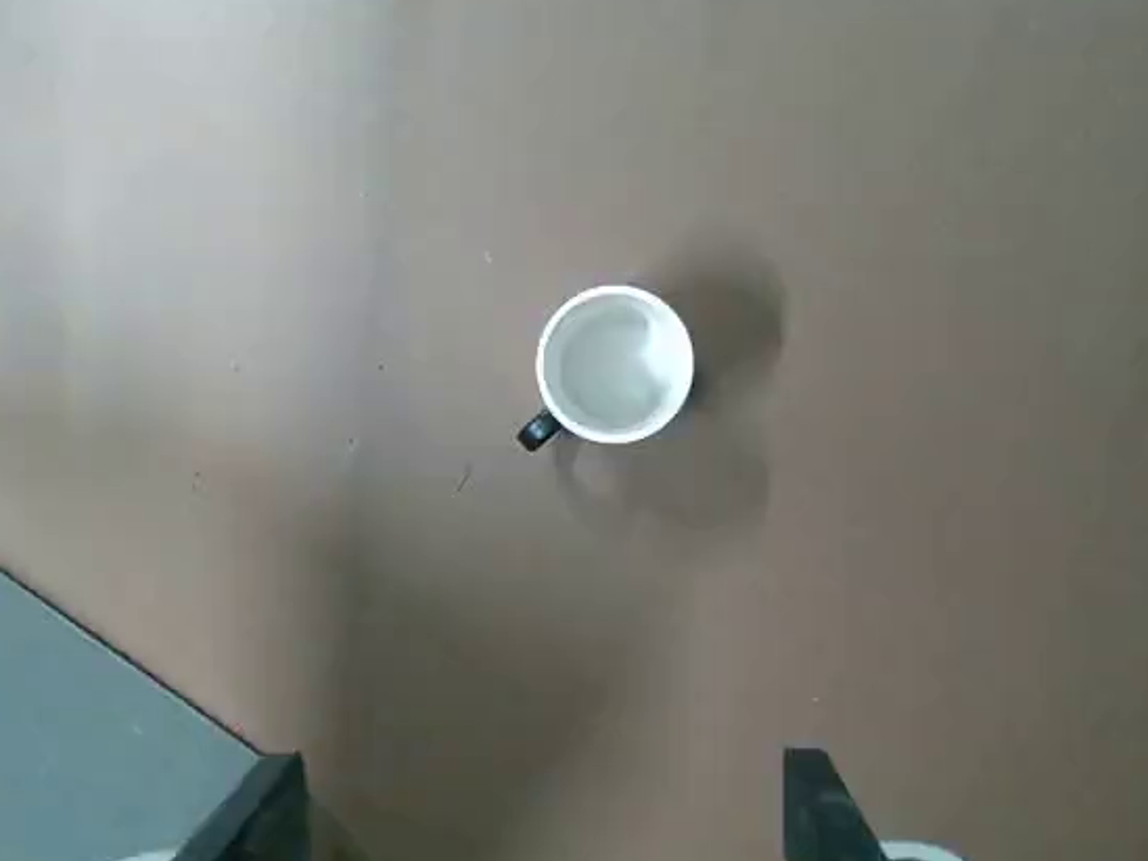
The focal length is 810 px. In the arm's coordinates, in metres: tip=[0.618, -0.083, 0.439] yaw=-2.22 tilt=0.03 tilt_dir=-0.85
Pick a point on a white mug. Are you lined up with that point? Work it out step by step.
White mug: at (615, 362)
Spot straight below the gripper: (583, 500)
Offset right in the image ≈ 0.023 m
Offset up in the image ≈ 0.098 m
Image right, in the arm's axes = (cos(yaw), sin(yaw)) = (cos(-2.22), sin(-2.22)) = (-0.605, -0.797)
Image up, in the arm's axes = (-sin(yaw), cos(yaw)) = (0.797, -0.605)
Move = offset right × image right + offset up × image up = 0.023 × (-0.605, -0.797) + 0.098 × (0.797, -0.605) = (0.064, -0.078) m
New position = tip + move = (0.618, -0.083) + (0.064, -0.078) = (0.682, -0.161) m
Distance to move = √(0.064² + (-0.078)²) = 0.101 m
Lined up (within 0.02 m)? 0.101 ≥ 0.02, so no
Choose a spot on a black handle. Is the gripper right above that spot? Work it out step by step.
Black handle: at (544, 425)
Spot straight below the gripper: (583, 500)
Offset right in the image ≈ -0.023 m
Offset up in the image ≈ 0.057 m
Image right, in the arm's axes = (cos(yaw), sin(yaw)) = (cos(-2.22), sin(-2.22)) = (-0.605, -0.797)
Image up, in the arm's axes = (-sin(yaw), cos(yaw)) = (0.797, -0.605)
Move = offset right × image right + offset up × image up = -0.023 × (-0.605, -0.797) + 0.057 × (0.797, -0.605) = (0.059, -0.016) m
New position = tip + move = (0.618, -0.083) + (0.059, -0.016) = (0.677, -0.099) m
Distance to move = √(0.059² + (-0.016)²) = 0.061 m
Lined up (within 0.02 m)? 0.061 ≥ 0.02, so no
